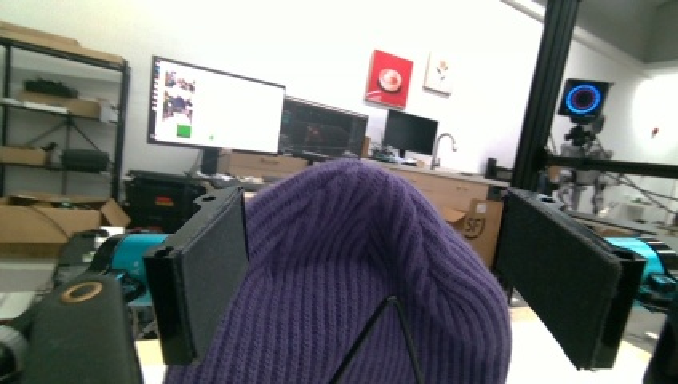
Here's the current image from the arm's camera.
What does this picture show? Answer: A purple ribbed knit item sits between two dark gripper pads, with monitors, shelves and cardboard boxes in a workroom behind it.
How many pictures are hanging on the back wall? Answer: Two
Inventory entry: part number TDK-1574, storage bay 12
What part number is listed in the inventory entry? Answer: TDK-1574
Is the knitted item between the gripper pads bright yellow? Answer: No, the knitted item is purple.
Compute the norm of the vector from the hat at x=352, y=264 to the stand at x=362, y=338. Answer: 0.04 m
